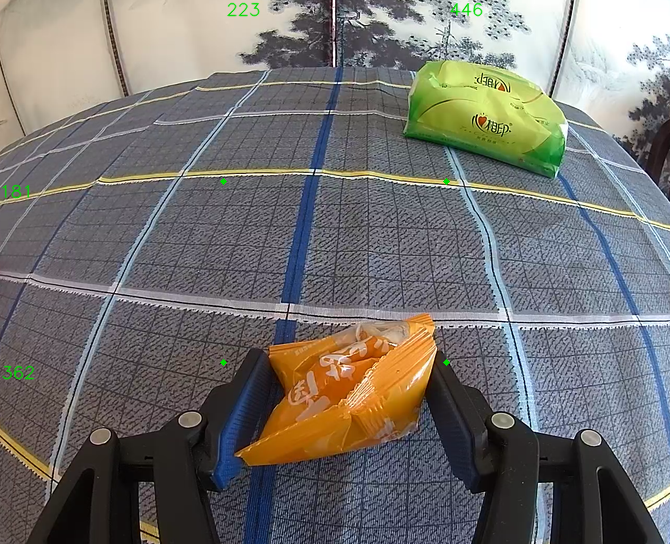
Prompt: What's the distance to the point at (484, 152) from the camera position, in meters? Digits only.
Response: 0.223

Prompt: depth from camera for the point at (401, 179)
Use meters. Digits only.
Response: 0.205

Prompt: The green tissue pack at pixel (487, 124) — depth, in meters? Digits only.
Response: 0.203

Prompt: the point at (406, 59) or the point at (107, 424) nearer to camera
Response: point at (107, 424)

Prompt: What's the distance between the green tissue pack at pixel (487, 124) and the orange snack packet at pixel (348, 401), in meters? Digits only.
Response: 0.218

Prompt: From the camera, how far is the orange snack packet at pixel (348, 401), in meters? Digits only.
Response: 0.085

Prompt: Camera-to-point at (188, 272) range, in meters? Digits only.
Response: 0.157

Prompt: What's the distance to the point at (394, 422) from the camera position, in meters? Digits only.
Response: 0.090

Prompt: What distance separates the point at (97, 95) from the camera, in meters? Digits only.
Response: 0.541

